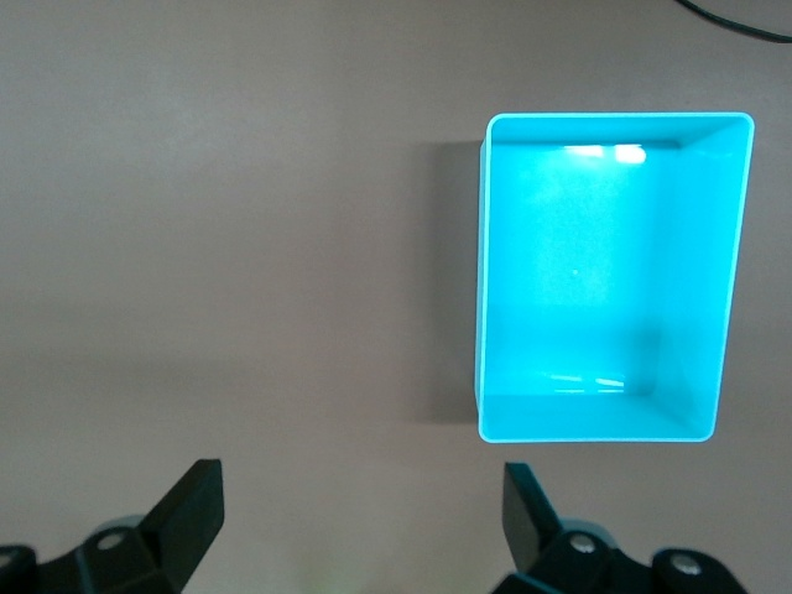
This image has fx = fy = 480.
What distance is the turquoise bin near [611, 213] from the camera at?
542 mm

width of the turquoise bin near [611, 213]?
242 mm

